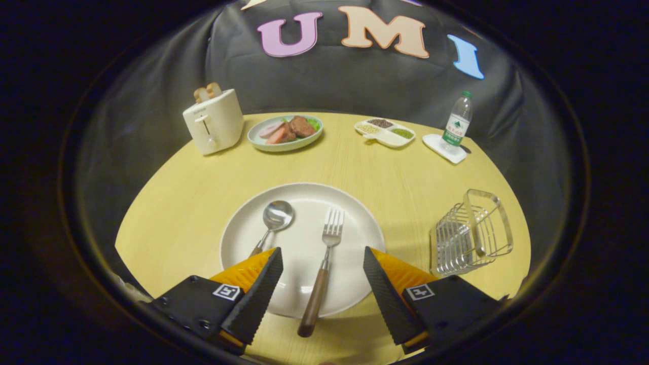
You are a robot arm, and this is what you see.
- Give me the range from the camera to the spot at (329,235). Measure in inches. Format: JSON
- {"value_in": 8.6}
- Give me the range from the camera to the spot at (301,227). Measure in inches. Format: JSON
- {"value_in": 9.1}
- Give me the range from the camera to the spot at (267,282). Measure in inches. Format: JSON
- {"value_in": 3.7}
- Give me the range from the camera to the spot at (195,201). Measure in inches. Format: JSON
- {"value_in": 10.6}
